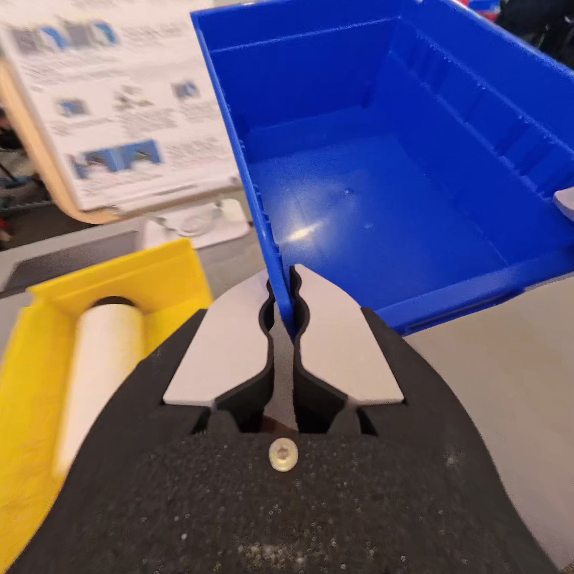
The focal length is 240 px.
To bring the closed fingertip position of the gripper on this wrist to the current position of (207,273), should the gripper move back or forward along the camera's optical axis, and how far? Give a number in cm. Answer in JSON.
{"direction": "forward", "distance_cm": 31.4}

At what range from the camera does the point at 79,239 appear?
0.567m

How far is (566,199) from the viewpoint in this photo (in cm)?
14.9

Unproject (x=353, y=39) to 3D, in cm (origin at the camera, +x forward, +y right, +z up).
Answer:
(24.5, 6.8, 25.1)

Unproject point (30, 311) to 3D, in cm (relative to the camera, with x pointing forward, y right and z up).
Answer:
(29.9, -31.8, -3.1)

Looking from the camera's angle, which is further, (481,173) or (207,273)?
(207,273)

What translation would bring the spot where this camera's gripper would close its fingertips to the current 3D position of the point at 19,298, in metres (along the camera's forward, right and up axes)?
(0.310, -0.503, -0.032)

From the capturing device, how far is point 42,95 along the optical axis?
0.332m

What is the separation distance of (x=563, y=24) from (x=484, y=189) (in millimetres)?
3382

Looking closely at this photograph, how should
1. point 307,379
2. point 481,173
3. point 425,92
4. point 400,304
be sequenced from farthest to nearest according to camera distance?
1. point 425,92
2. point 481,173
3. point 400,304
4. point 307,379

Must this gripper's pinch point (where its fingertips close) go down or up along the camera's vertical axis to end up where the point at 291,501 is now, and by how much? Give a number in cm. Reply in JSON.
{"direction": "down", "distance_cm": 4.8}

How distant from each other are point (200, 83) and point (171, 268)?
0.292 metres

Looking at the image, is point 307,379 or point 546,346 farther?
point 546,346

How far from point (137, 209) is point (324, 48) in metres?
0.330

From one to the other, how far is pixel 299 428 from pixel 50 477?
0.836 feet

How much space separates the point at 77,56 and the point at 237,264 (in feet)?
1.185

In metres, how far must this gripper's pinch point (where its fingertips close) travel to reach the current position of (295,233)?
0.093

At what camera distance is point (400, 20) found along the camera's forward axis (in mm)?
240

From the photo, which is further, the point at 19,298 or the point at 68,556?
the point at 19,298

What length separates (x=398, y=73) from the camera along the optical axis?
0.844 feet

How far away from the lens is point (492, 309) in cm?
35.3

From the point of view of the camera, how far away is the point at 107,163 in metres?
0.370

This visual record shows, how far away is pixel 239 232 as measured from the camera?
526mm

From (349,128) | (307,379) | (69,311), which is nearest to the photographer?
(307,379)

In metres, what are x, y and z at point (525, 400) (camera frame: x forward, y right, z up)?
(0.275, 0.273, -0.130)

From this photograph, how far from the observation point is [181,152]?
1.288 ft

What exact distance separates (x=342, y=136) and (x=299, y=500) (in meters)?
0.326
